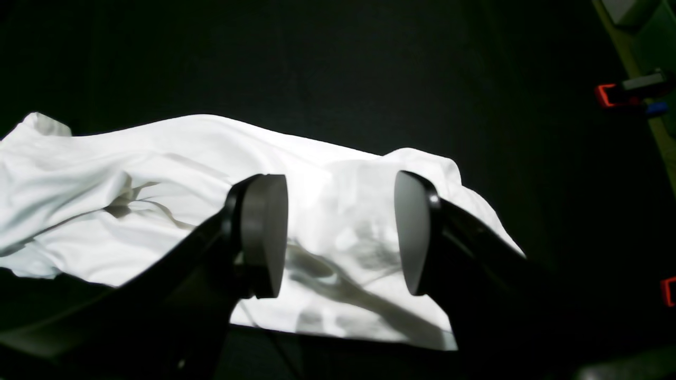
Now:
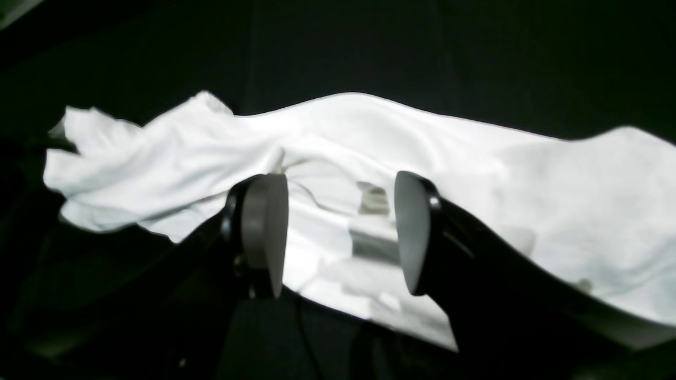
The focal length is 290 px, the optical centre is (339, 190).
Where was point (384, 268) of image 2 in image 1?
hidden
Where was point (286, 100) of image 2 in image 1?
[133, 115]
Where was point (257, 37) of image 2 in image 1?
[96, 46]
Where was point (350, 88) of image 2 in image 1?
[201, 106]
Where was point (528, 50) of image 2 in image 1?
[356, 78]
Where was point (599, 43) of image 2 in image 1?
[406, 76]
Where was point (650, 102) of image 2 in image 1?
[437, 123]
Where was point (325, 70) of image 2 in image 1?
[175, 87]
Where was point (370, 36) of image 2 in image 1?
[221, 55]
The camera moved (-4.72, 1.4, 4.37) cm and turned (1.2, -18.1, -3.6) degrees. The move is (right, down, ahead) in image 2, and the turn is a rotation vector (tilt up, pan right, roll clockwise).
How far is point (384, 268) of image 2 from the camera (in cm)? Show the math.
In image 1: hidden, so can't triangulate
Estimated depth ≈ 22.5 cm
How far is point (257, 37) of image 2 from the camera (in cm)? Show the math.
In image 1: (96, 46)
Lens distortion: small
Without the rotation = (96, 46) rotated by (-1.2, 18.1, 3.6) degrees = (231, 67)
Disparity in y = 67 - 37 = 30 px
Pixels from centre = 67 - 190 = -123 px
Depth = (focal length * move down - pixels from centre * move ahead) / disparity = (290 * 1.4 - (-123) * 4.37) / 30 = (406 - (-537.51)) / 30 = 943.51 / 30 = 31.5 cm
